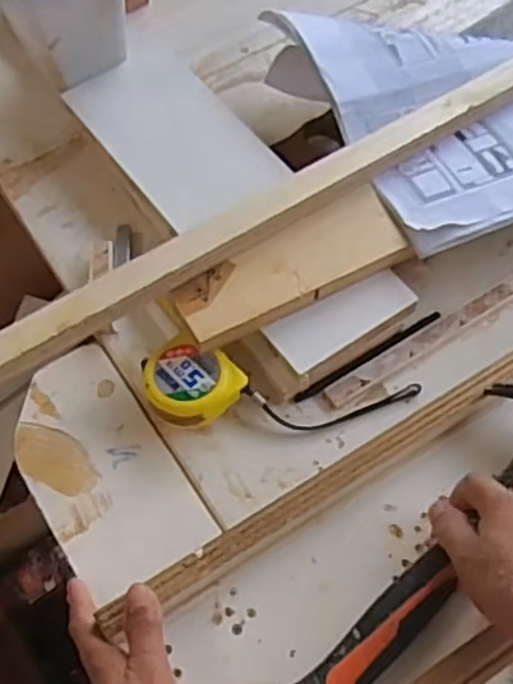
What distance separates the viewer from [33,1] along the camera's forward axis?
615 mm

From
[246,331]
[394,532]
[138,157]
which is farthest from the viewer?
[138,157]

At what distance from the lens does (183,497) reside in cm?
52.9

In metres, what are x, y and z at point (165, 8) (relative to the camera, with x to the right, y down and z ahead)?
(-0.092, -0.330, 0.791)

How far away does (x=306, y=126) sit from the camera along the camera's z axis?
69.7cm

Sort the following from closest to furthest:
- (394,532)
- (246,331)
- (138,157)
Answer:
(394,532), (246,331), (138,157)

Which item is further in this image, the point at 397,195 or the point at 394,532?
the point at 397,195

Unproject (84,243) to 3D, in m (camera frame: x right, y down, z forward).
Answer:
(-0.145, -0.080, 0.640)

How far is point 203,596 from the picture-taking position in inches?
18.63

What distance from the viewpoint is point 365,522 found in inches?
19.53

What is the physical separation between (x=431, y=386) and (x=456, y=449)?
0.06m

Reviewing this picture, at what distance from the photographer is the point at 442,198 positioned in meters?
0.59

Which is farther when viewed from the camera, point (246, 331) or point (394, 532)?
point (246, 331)

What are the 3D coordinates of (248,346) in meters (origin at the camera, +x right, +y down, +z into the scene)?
(-0.006, 0.006, 0.571)

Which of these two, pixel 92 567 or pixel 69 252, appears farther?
pixel 69 252

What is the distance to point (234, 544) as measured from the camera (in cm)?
47.2

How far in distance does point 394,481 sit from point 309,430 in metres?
0.08

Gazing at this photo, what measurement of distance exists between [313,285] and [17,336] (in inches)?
8.36

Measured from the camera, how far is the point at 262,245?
564mm

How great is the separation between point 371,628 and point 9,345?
0.30 metres

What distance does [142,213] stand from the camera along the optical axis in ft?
2.15

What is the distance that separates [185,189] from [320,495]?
28.1 cm

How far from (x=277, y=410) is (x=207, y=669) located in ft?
0.64
